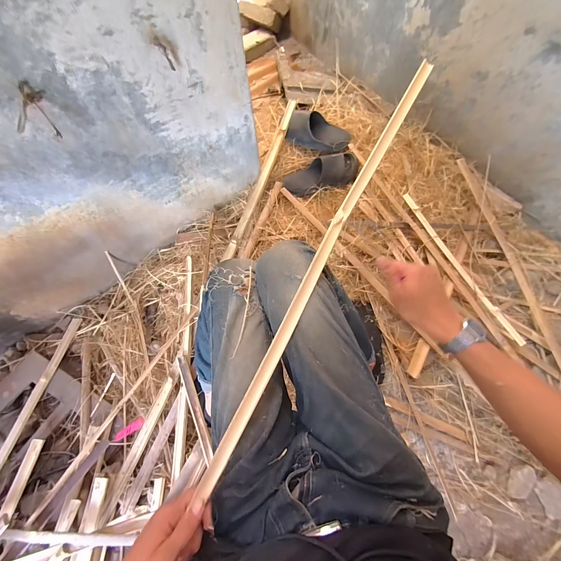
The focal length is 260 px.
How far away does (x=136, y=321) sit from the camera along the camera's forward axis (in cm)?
84.9

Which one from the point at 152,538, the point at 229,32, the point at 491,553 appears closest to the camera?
the point at 152,538

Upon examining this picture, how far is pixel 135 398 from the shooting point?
771 mm

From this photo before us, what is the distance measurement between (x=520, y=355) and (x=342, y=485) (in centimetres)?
75.7

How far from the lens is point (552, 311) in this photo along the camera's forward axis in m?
0.826

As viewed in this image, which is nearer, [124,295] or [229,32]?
[229,32]

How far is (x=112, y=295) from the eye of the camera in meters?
0.924

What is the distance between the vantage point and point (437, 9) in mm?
861

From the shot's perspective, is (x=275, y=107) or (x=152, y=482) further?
(x=275, y=107)

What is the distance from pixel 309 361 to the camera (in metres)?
0.406

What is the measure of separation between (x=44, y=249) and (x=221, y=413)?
64.7 centimetres

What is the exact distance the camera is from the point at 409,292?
389mm

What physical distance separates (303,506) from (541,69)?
120.0cm

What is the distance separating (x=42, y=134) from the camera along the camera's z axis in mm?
493

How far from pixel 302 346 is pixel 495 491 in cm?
72.0

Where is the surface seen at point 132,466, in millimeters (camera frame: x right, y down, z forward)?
(-402, 503, 701)

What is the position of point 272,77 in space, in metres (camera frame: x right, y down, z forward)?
(-0.041, -0.996, 1.270)

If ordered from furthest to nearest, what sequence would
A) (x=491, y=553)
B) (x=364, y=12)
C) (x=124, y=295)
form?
(x=364, y=12), (x=124, y=295), (x=491, y=553)

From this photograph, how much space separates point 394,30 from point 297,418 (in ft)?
4.424

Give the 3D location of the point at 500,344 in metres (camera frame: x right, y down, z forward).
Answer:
(0.637, 0.186, 0.749)

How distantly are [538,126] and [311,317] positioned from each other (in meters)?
0.998

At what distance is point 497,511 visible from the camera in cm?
65.9
